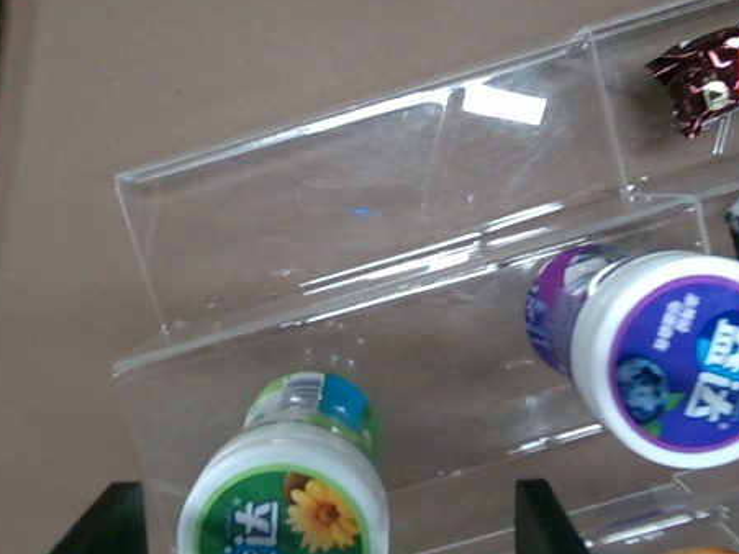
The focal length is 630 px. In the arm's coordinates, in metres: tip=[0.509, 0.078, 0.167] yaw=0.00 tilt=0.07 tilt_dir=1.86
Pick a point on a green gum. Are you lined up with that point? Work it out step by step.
Green gum: at (285, 525)
Where the gripper would land: (339, 470)
Offset right in the picture ≈ -0.014 m
Offset up in the picture ≈ -0.013 m
Picture right, in the arm's axes = (cos(yaw), sin(yaw)) = (cos(0.00), sin(0.00)) = (1.000, 0.000)
Picture up, in the arm's axes = (-sin(yaw), cos(yaw)) = (0.000, 1.000)
Move = offset right × picture right + offset up × picture up = -0.014 × (1.000, 0.000) + (-0.013) × (0.000, 1.000) = (-0.014, -0.013) m
Target = tip + move = (0.509, 0.078) + (-0.014, -0.013) = (0.495, 0.065) m
Length of the move = √((-0.014)² + (-0.013)²) = 0.019 m
Lined up (within 0.02 m)? 0.019 < 0.02, so yes
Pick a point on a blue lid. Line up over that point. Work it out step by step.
Blue lid: at (689, 358)
Where the gripper would land: (339, 470)
Offset right in the picture ≈ 0.087 m
Offset up in the picture ≈ 0.030 m
Picture right, in the arm's axes = (cos(yaw), sin(yaw)) = (cos(0.00), sin(0.00)) = (1.000, 0.000)
Picture up, in the arm's axes = (-sin(yaw), cos(yaw)) = (0.000, 1.000)
Move = offset right × picture right + offset up × picture up = 0.087 × (1.000, 0.000) + 0.030 × (0.000, 1.000) = (0.087, 0.030) m
Target = tip + move = (0.509, 0.078) + (0.087, 0.030) = (0.596, 0.108) m
Length of the move = √(0.087² + 0.030²) = 0.092 m
Lined up before moving (within 0.02 m)? 0.092 ≥ 0.02, so no
